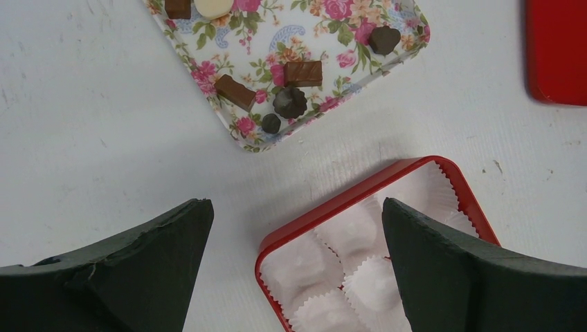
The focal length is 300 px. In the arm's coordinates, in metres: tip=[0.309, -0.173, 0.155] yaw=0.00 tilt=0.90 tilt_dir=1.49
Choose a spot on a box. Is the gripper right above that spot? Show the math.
Box: at (346, 199)
Going straight down, the gripper lands at: (283, 191)
Offset right in the picture ≈ 0.050 m
Offset up in the picture ≈ -0.005 m
Picture right, in the arm's axes = (cos(yaw), sin(yaw)) = (cos(0.00), sin(0.00)) = (1.000, 0.000)
Picture up, in the arm's axes = (-sin(yaw), cos(yaw)) = (0.000, 1.000)
Move = offset right × picture right + offset up × picture up = 0.050 × (1.000, 0.000) + (-0.005) × (0.000, 1.000) = (0.050, -0.005) m
New position = tip + move = (0.309, -0.173) + (0.050, -0.005) = (0.359, -0.178) m
Distance to move = √(0.050² + (-0.005)²) = 0.050 m
Lined up (within 0.02 m)? 0.050 ≥ 0.02, so no
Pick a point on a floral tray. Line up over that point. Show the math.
Floral tray: at (346, 59)
Going straight down, the gripper lands at: (283, 191)
Offset right in the picture ≈ 0.061 m
Offset up in the picture ≈ 0.127 m
Picture right, in the arm's axes = (cos(yaw), sin(yaw)) = (cos(0.00), sin(0.00)) = (1.000, 0.000)
Picture up, in the arm's axes = (-sin(yaw), cos(yaw)) = (0.000, 1.000)
Move = offset right × picture right + offset up × picture up = 0.061 × (1.000, 0.000) + 0.127 × (0.000, 1.000) = (0.061, 0.127) m
New position = tip + move = (0.309, -0.173) + (0.061, 0.127) = (0.370, -0.046) m
Distance to move = √(0.061² + 0.127²) = 0.141 m
Lined up already (within 0.02 m)? 0.141 ≥ 0.02, so no
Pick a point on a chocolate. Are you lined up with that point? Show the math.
Chocolate: at (289, 102)
Going straight down, the gripper lands at: (283, 191)
Offset right in the picture ≈ 0.005 m
Offset up in the picture ≈ 0.080 m
Picture right, in the arm's axes = (cos(yaw), sin(yaw)) = (cos(0.00), sin(0.00)) = (1.000, 0.000)
Picture up, in the arm's axes = (-sin(yaw), cos(yaw)) = (0.000, 1.000)
Move = offset right × picture right + offset up × picture up = 0.005 × (1.000, 0.000) + 0.080 × (0.000, 1.000) = (0.005, 0.080) m
New position = tip + move = (0.309, -0.173) + (0.005, 0.080) = (0.314, -0.093) m
Distance to move = √(0.005² + 0.080²) = 0.080 m
Lined up (within 0.02 m)? 0.080 ≥ 0.02, so no
